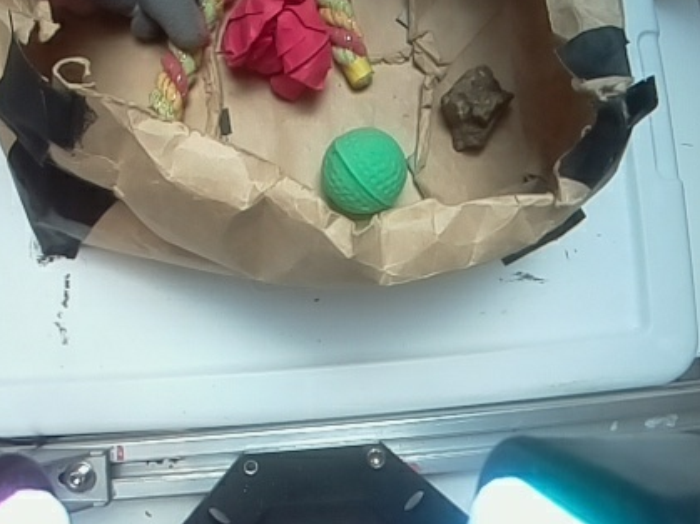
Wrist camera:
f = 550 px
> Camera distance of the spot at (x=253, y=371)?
27.1 cm
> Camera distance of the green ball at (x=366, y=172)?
27.2 cm
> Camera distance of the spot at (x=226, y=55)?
28.0 cm
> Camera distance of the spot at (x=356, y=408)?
27.7 cm
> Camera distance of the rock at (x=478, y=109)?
28.6 cm
